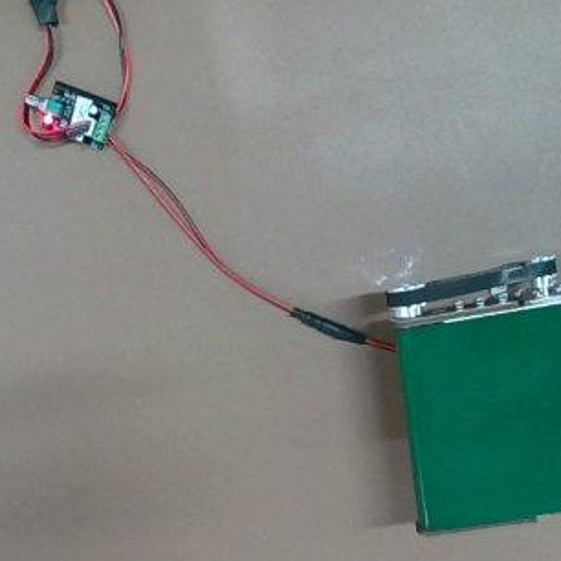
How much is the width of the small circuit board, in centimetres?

Roughly 3.3 cm.

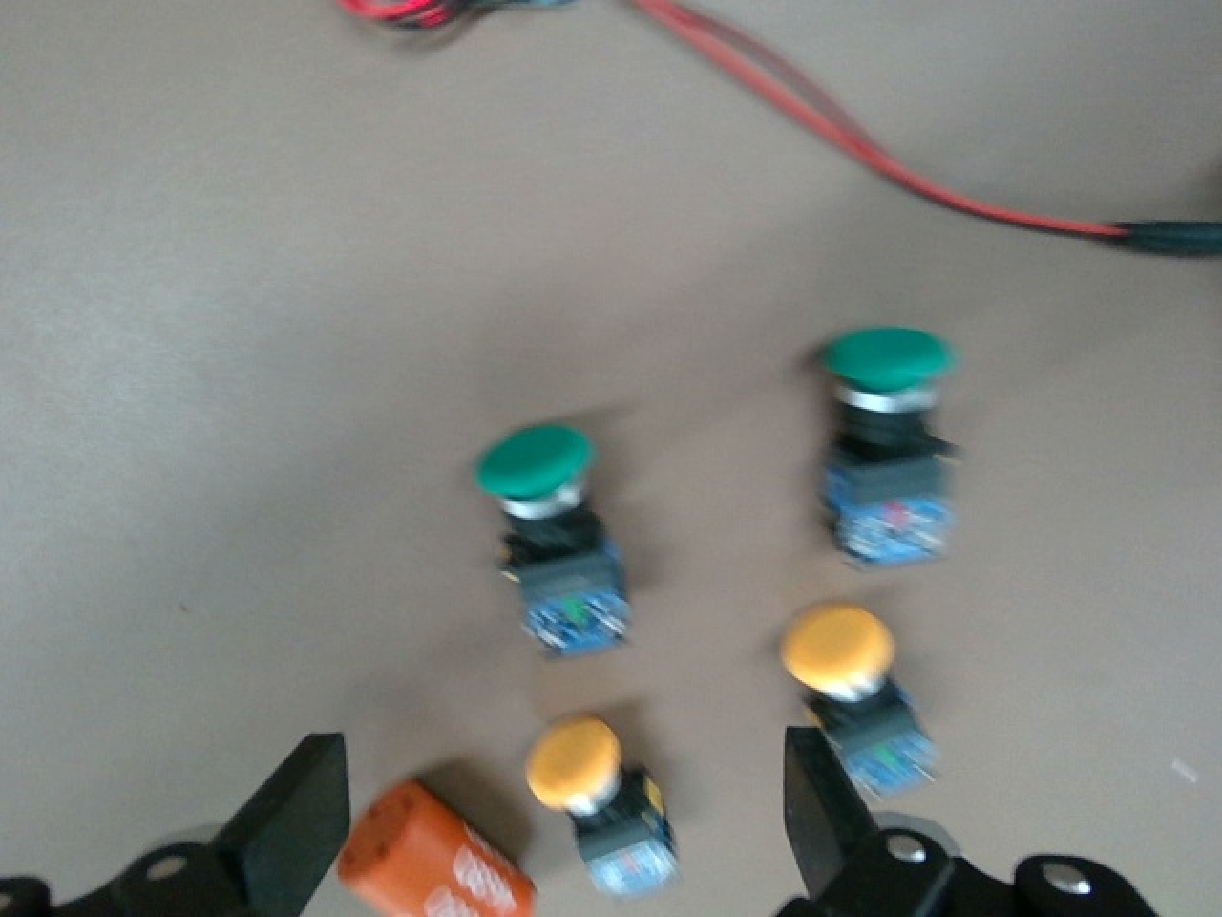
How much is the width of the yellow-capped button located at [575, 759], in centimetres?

Roughly 3.9 cm.

